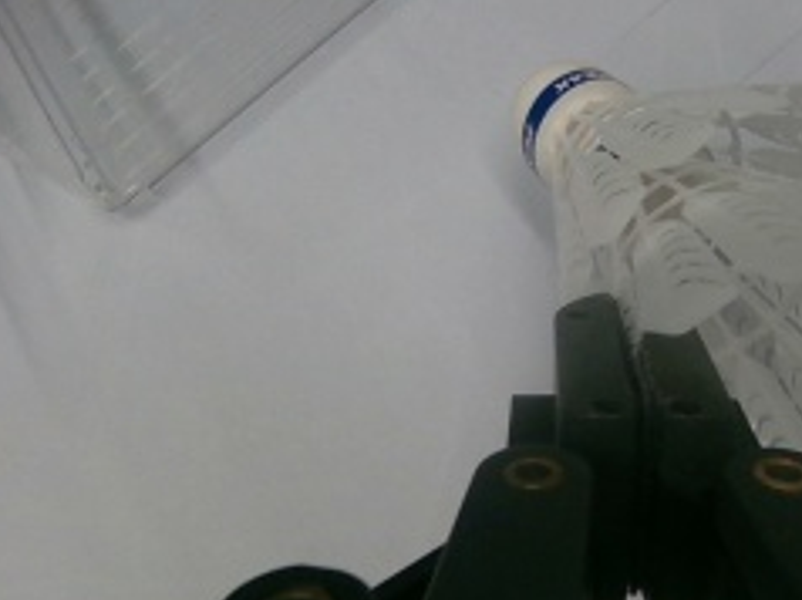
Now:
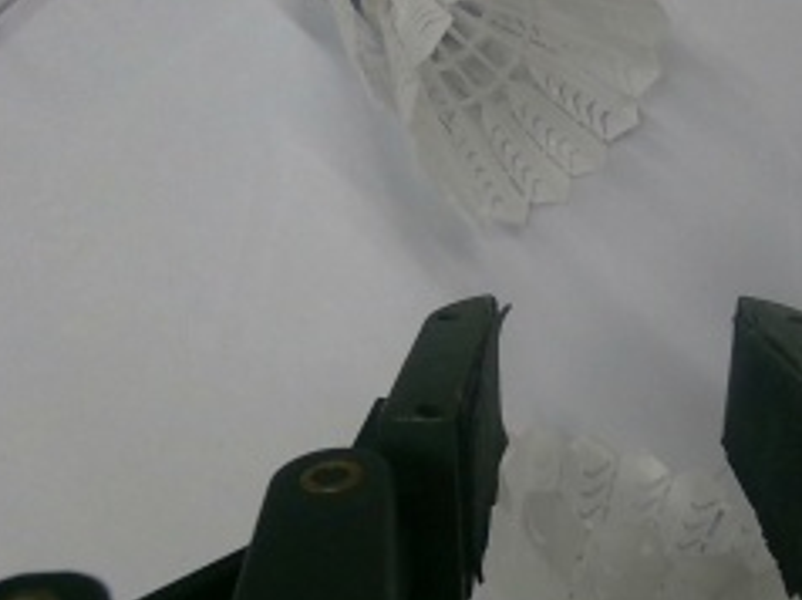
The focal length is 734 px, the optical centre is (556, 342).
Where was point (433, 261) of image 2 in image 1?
hidden
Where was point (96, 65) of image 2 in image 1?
[293, 217]
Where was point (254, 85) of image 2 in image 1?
[465, 272]
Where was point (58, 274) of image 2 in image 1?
[232, 464]
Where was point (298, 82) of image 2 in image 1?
[516, 276]
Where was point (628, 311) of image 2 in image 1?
out of view
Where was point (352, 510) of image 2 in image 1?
on the gripper
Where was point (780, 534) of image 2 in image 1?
on the gripper
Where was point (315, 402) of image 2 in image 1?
out of view
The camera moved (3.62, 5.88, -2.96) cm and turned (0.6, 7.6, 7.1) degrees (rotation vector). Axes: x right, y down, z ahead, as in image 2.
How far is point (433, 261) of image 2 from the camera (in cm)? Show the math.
Match in image 1: hidden, so can't triangulate
Estimated depth: about 17.6 cm
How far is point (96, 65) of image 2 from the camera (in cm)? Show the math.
Match in image 1: (293, 217)
Lens distortion: small
Corrected for the turn = (293, 217) rotated by (-0.6, -7.6, -7.1) degrees = (164, 259)
Shift in y = 259 - 65 = 194 px
Pixels from centre = 259 - 342 = -83 px
Depth = (focal length * move down - pixels from centre * move ahead) / shift = (734 * 5.88 - (-83) * (-2.96)) / 194 = (4315.92 - 245.68) / 194 = 4070.24 / 194 = 21.0 cm
